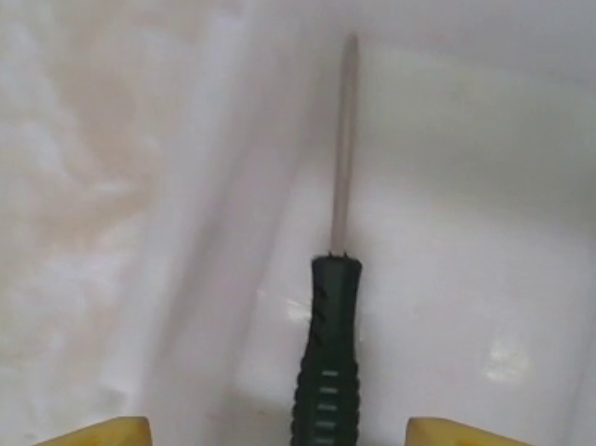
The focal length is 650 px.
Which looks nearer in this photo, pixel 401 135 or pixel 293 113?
pixel 293 113

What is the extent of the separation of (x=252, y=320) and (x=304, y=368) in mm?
25

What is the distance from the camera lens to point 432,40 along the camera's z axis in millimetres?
192

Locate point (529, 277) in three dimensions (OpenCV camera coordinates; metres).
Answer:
(0.069, 0.016, 0.194)

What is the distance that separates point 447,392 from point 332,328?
40 mm

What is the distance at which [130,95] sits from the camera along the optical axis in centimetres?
22.4

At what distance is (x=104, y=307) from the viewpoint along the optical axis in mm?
218

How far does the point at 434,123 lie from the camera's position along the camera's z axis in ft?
0.67

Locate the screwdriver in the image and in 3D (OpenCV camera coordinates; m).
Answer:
(327, 381), at (0.008, 0.045, 0.186)

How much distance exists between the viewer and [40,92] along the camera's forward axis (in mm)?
230

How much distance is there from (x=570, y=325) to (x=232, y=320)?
9.9 centimetres

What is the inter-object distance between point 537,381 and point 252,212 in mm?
97

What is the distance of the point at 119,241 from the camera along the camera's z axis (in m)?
0.22

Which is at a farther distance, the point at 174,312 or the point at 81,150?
the point at 81,150

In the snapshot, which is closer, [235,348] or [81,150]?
[235,348]

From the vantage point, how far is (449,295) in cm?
19.8

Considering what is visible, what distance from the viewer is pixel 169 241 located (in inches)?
5.29

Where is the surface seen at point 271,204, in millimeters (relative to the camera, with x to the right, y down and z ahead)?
(-8, -6, 192)
